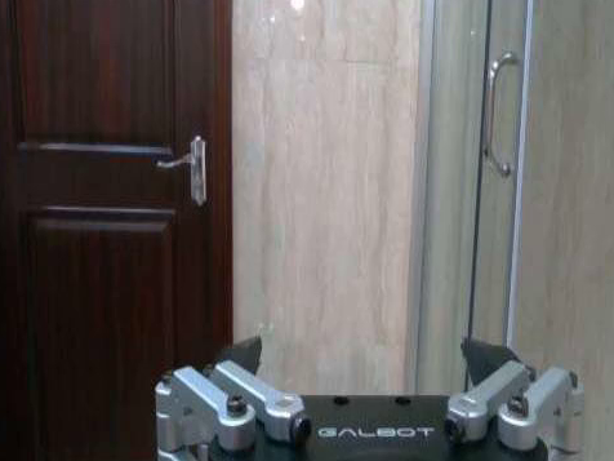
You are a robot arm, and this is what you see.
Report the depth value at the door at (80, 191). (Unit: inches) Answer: 50.8 inches.
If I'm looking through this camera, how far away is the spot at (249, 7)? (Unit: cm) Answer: 113.1 centimetres.
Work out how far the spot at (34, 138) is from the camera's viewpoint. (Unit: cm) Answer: 126.5 centimetres.
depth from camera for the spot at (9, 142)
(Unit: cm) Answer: 126.4 centimetres.
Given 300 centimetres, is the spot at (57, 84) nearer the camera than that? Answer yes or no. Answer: Yes.
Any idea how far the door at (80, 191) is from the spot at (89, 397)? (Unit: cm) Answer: 48.6 centimetres.
